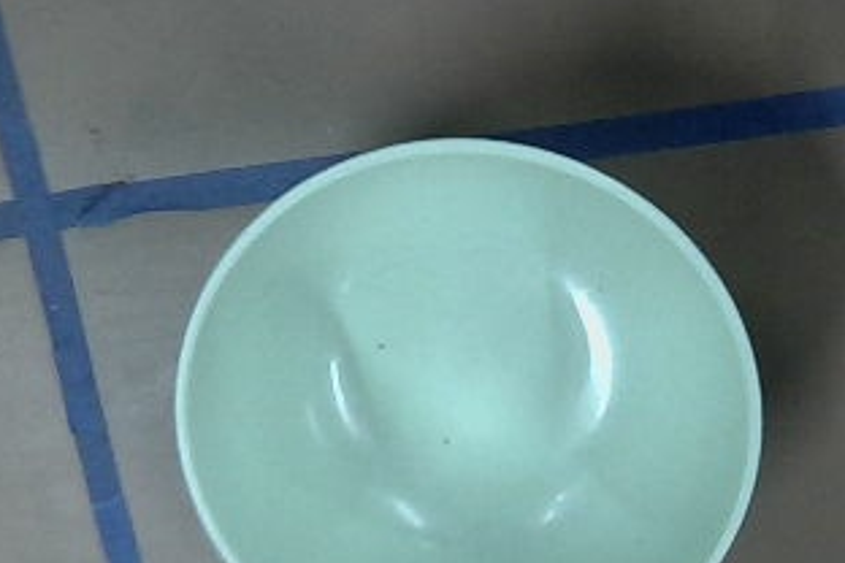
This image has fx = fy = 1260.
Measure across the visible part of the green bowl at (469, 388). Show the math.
Physical span ≈ 13.3 cm
Edge pixels: (177, 415), (759, 415)
Span in pixels = 759 - 177 = 582 px
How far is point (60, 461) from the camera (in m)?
0.355
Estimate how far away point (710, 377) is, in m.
0.296
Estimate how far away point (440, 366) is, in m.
0.337
